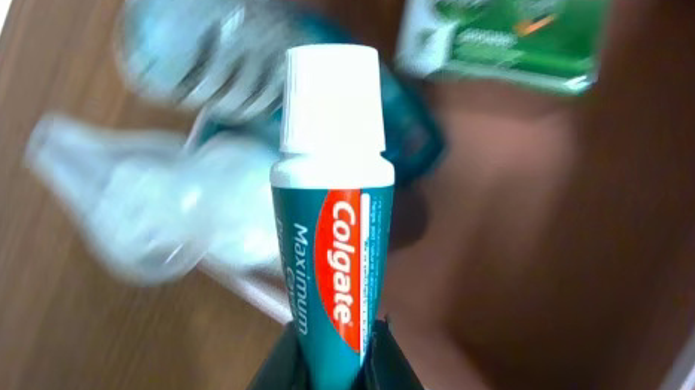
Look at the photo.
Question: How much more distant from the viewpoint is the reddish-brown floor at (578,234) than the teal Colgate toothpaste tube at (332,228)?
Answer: 6 inches

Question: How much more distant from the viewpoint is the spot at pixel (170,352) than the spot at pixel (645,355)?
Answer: 6 inches

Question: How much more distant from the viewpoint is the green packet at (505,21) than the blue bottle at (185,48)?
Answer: 4 inches

